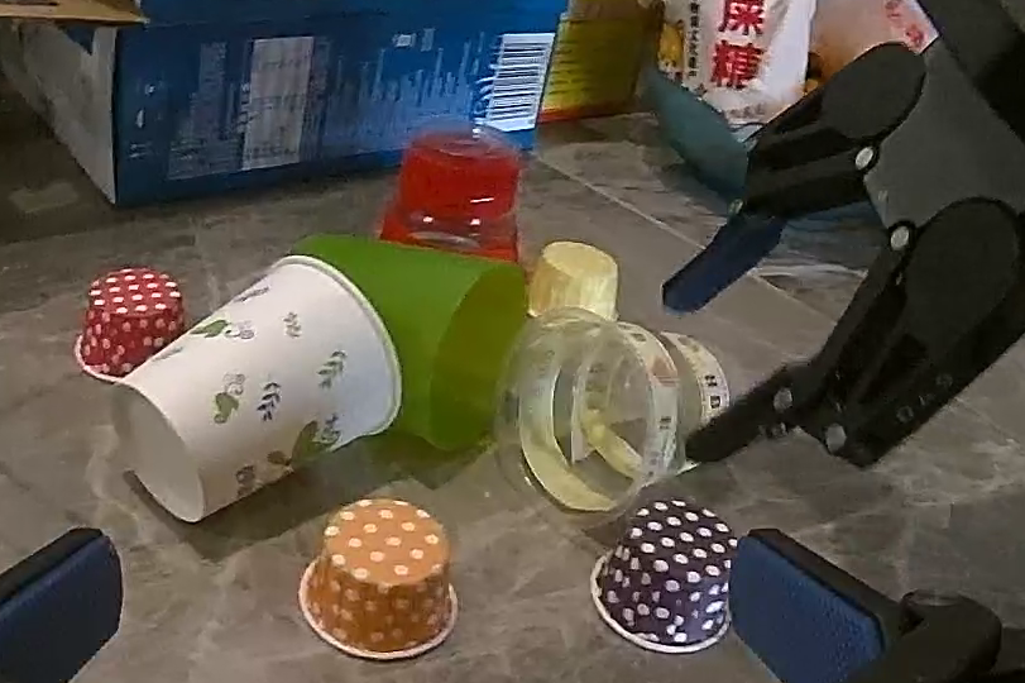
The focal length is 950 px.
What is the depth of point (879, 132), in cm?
28.3
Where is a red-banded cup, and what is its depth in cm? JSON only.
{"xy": [456, 191], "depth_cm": 42.8}
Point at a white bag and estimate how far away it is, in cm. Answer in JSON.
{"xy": [747, 1], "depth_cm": 54.7}
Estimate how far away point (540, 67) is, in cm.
61.4
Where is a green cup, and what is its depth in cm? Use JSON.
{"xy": [444, 330], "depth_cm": 31.8}
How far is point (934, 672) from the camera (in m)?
0.077
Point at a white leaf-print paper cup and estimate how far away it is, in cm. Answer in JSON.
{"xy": [260, 387], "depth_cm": 28.5}
